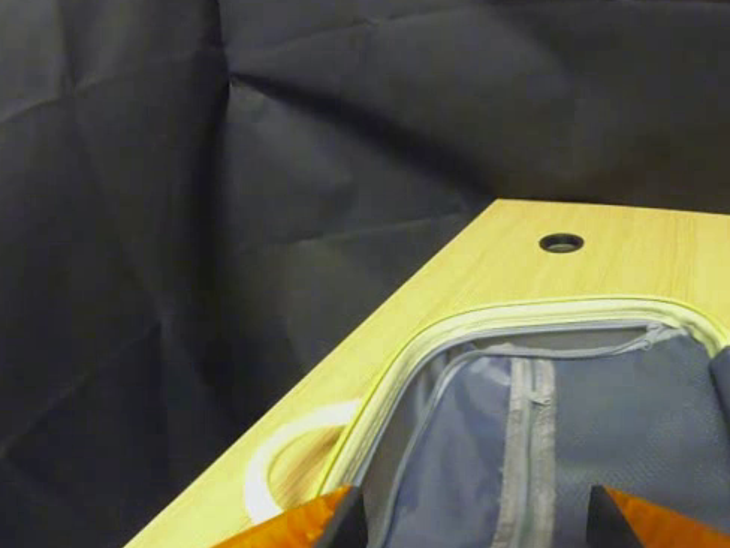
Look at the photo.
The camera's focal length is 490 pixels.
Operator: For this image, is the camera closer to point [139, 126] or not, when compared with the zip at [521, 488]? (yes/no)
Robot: no
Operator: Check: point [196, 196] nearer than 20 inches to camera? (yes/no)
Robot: no
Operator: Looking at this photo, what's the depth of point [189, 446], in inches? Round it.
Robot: 37 inches
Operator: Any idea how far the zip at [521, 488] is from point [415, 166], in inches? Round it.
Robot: 25 inches
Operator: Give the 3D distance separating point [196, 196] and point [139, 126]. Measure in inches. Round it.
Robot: 8 inches
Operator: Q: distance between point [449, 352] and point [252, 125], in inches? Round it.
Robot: 26 inches
